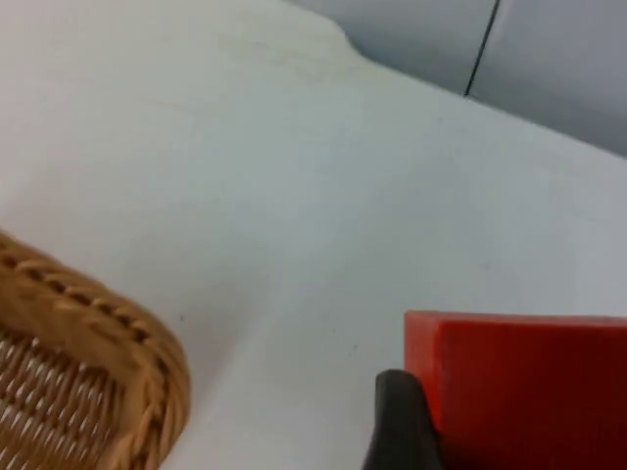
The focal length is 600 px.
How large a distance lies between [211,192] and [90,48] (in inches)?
7.45

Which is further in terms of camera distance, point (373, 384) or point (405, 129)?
point (405, 129)

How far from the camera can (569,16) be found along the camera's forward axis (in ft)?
1.48

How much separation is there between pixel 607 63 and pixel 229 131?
11.98 inches

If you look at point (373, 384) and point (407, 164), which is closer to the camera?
point (373, 384)

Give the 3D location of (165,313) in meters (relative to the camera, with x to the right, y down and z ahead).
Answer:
(-0.104, 0.044, 0.422)

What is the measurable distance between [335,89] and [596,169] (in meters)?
0.22

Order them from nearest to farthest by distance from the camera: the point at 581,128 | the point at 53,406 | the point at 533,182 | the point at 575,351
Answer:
the point at 575,351
the point at 53,406
the point at 533,182
the point at 581,128

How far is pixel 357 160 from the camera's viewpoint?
0.48 metres

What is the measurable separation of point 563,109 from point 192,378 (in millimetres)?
388

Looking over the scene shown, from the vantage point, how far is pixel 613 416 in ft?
0.32

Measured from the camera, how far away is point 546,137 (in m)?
0.49

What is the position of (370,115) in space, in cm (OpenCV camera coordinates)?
(4.9, -11.5, 50.2)

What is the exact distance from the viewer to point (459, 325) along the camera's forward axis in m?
0.10

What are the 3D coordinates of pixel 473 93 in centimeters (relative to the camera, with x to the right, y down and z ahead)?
(14.9, -14.7, 55.6)

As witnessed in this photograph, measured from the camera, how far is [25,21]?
21.56 inches

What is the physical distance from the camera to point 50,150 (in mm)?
483

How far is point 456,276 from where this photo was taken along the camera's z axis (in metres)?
0.44

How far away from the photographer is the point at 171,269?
1.432ft

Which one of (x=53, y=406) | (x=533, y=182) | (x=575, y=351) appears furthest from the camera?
(x=533, y=182)

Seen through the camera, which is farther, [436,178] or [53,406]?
[436,178]

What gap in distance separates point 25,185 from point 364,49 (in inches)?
12.81

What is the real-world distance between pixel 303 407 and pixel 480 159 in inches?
9.62
